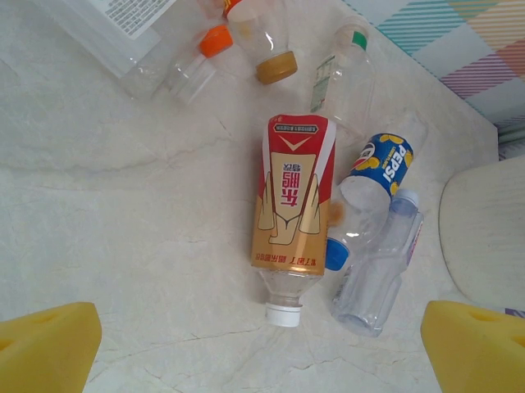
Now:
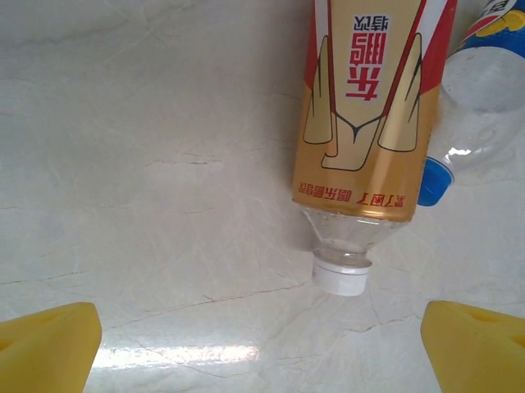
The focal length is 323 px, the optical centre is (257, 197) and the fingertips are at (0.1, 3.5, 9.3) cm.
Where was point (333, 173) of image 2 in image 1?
[275, 246]
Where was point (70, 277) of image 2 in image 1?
[106, 315]
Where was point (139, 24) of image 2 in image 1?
[163, 160]
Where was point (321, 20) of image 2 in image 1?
[266, 164]
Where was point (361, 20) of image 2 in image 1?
[287, 165]
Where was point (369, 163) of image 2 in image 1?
[295, 240]
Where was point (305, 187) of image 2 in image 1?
[259, 255]
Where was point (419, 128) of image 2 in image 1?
[320, 221]
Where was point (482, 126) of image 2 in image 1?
[360, 220]
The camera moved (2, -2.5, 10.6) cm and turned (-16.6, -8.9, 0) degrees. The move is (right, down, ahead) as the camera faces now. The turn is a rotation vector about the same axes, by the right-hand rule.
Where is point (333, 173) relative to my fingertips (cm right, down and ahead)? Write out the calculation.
Match in image 1: (275, 246)
Lens distortion: small
With the camera's turn undone = (275, 246) rotated by (16.6, 8.9, 0) degrees = (326, 152)
Parallax in y = 152 - 173 = -21 px
Pixels from centre = 152 - 197 = -45 px
Depth = (focal length * move down - pixels from centre * move ahead) / parallax = (323 * (-2.5) - (-45) * 10.6) / (-21) = (-807.5 - (-477)) / (-21) = -330.5 / (-21) = 15.7 cm
Right of the camera = (x - centre x) * depth / focal length = (333 - 257) * 15.7 / 323 = 3.7 cm
Down from the camera = (y - centre y) * depth / focal length = (173 - 197) * 15.7 / 323 = -1.2 cm
From the fingertips = (right, down, depth) - fingertips = (3.7, -1.2, 15.7) - (0.1, 3.5, 9.3) = (3.6, -4.7, 6.4) cm
Would closing now pinch that exact spot? no
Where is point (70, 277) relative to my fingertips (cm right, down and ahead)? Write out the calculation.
Match in image 1: (106, 315)
Lens distortion: small
With the camera's turn undone = (106, 315) rotated by (16.6, 8.9, 0) degrees = (170, 213)
Parallax in x = 170 - 70 = 100 px
Pixels from centre = 170 - 257 = -87 px
Depth = (focal length * move right - pixels from centre * move ahead) / parallax = (323 * 2 - (-87) * 10.6) / 100 = (646 - (-922.2)) / 100 = 1568.2 / 100 = 15.7 cm
Right of the camera = (x - centre x) * depth / focal length = (70 - 257) * 15.7 / 323 = -9.1 cm
Down from the camera = (y - centre y) * depth / focal length = (277 - 197) * 15.7 / 323 = 3.9 cm
From the fingertips = (right, down, depth) - fingertips = (-9.1, 3.9, 15.7) - (0.1, 3.5, 9.3) = (-9.2, 0.4, 6.4) cm
Would closing now pinch that exact spot? no
